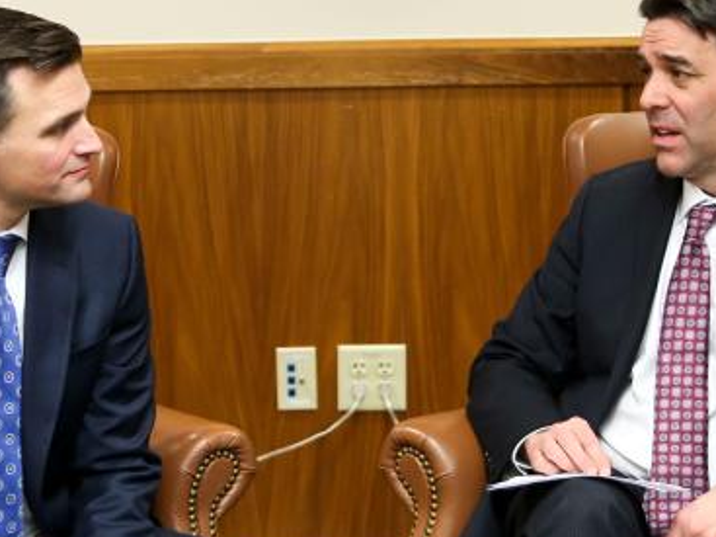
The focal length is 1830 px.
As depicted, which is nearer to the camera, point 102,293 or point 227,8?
point 102,293

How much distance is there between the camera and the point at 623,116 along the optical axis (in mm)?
3032

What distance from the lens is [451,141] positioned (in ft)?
11.6

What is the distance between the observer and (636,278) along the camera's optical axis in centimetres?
275

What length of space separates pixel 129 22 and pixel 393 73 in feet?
1.72

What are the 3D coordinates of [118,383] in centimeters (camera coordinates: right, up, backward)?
(-34, -16, -261)

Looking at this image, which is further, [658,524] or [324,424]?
[324,424]

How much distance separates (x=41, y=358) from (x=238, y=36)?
1190 millimetres

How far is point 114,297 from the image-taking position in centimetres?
260

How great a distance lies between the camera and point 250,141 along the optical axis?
3526mm

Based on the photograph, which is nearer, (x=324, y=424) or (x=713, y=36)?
(x=713, y=36)

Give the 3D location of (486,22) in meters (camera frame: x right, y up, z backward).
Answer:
(0.25, 0.48, -3.57)

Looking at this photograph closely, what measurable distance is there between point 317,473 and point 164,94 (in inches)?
32.4

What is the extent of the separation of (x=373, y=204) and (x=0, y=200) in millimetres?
1167

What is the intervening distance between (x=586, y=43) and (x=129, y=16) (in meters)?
0.89

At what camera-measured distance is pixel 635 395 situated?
108 inches

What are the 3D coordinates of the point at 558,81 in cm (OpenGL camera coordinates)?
(38, 36, -350)

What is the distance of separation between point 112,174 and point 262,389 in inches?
31.4

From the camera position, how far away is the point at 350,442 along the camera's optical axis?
3.68 metres

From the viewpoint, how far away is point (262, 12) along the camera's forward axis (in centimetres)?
354

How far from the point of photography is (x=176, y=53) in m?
3.46
